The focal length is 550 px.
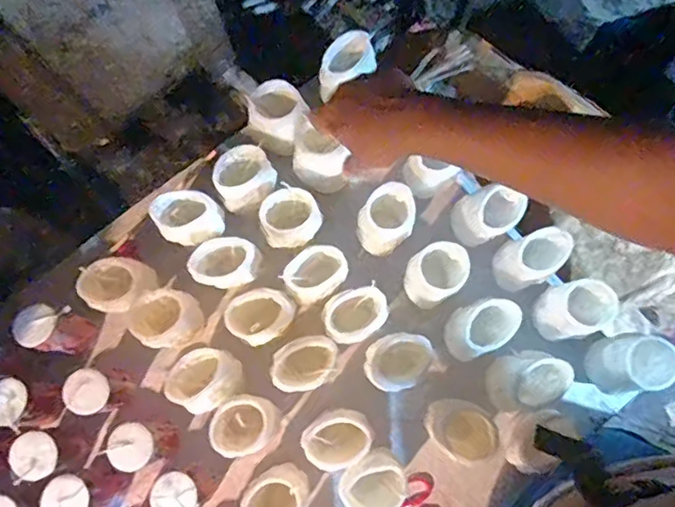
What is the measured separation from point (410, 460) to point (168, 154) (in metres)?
0.51

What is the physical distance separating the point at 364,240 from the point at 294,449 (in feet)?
0.88

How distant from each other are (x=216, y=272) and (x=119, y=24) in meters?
0.30

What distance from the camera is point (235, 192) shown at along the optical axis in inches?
26.95

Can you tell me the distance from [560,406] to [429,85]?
1.476ft

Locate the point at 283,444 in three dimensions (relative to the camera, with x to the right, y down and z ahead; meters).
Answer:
(-0.066, 0.233, 0.674)

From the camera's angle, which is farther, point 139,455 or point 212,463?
point 212,463

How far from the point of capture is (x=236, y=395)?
2.112ft

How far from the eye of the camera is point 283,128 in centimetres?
69.8

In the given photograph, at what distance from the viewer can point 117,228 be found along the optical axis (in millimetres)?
747

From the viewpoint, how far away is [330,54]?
0.72 meters

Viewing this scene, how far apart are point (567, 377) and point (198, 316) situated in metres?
0.44

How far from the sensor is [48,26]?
53.3 cm

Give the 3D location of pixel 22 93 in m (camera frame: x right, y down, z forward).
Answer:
(-0.319, -0.163, 0.560)

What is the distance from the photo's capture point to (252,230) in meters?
0.75

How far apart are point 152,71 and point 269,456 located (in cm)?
49.7

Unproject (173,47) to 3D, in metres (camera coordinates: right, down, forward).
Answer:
(-0.201, -0.253, 0.678)

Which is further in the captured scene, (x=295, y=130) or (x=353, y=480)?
(x=295, y=130)

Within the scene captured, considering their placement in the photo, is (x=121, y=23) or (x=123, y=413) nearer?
(x=121, y=23)

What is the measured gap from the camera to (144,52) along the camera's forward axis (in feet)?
2.15

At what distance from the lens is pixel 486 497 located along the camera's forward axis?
682 mm
